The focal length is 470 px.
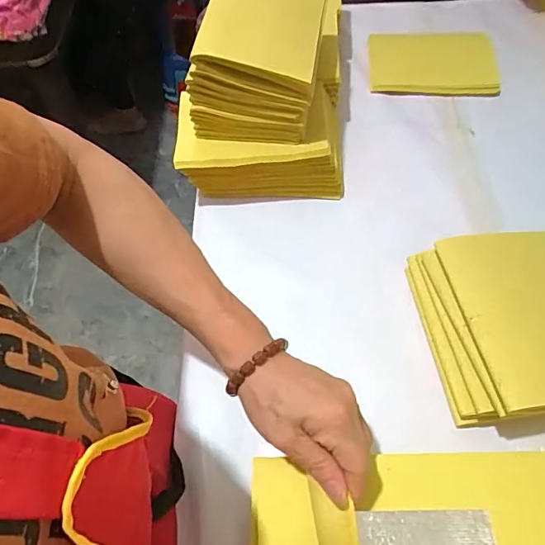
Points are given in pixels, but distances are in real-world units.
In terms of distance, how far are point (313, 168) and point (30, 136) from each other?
0.965 ft

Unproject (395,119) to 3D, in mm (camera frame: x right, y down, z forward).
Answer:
(160, -198, 602)

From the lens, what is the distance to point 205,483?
14.95 inches

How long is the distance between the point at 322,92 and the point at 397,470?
0.397m

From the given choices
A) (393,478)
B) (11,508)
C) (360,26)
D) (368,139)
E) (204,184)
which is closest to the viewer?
(11,508)

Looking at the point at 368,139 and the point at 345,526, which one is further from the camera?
the point at 368,139

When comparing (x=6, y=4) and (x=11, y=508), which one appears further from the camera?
(x=6, y=4)

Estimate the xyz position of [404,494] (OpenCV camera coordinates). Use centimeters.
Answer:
(9.4, 15.8, 33.1)

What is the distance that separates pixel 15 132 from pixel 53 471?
0.622 ft

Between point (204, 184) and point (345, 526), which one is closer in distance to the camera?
point (345, 526)

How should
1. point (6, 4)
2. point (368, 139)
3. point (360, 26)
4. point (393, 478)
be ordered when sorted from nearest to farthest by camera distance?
point (393, 478) < point (368, 139) < point (360, 26) < point (6, 4)

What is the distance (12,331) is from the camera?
16.3 cm

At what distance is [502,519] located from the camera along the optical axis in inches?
12.55

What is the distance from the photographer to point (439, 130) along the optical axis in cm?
57.4

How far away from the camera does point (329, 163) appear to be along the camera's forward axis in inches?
19.28

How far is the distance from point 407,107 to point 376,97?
0.043m

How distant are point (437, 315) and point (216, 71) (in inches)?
11.84

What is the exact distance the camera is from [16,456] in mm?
143

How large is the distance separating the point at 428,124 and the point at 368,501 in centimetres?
45.2

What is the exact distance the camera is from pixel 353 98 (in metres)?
0.625

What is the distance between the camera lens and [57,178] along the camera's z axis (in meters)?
0.280

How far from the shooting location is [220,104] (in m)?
0.458

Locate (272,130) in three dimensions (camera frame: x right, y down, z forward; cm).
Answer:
(0.0, -14.6, 47.9)
